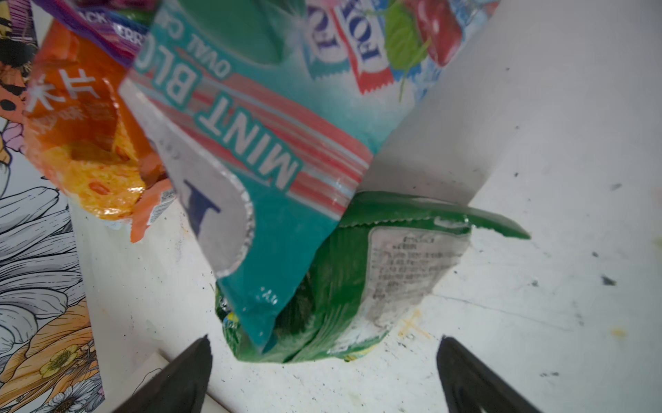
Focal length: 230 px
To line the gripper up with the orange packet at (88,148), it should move 4.8 inches to the left and 2.5 inches up.
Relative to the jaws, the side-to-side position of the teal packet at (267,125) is 0.6 inches to the left.
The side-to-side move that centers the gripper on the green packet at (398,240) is 1.2 inches to the right.
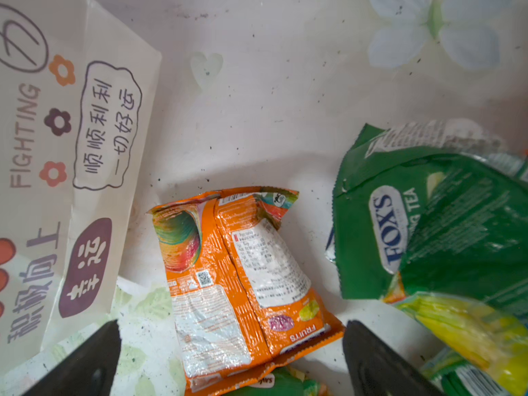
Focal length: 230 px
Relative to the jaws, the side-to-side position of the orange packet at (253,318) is 0.7 inches to the right.
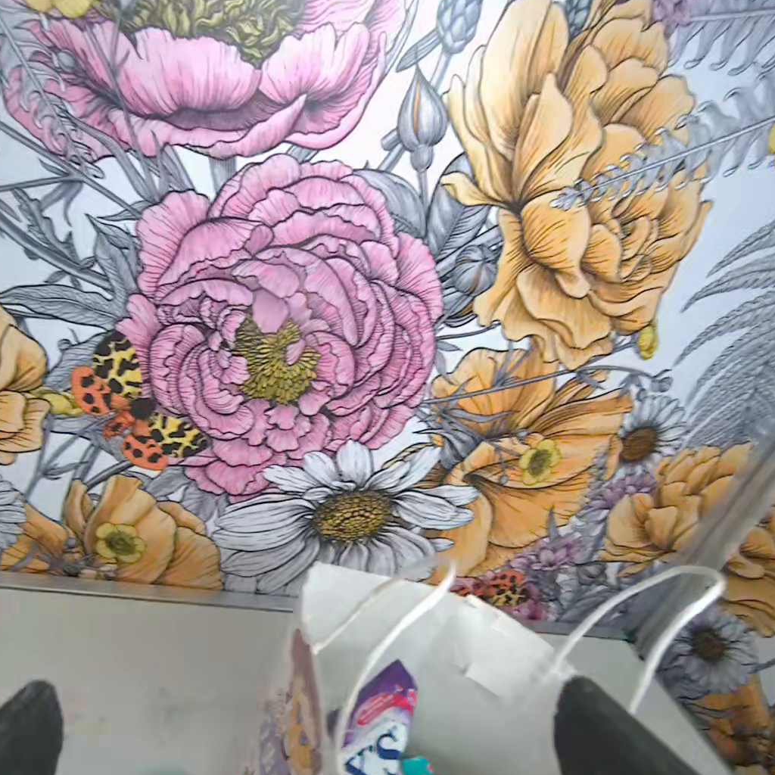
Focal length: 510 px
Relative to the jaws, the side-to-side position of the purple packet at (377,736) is 1.5 inches to the right.
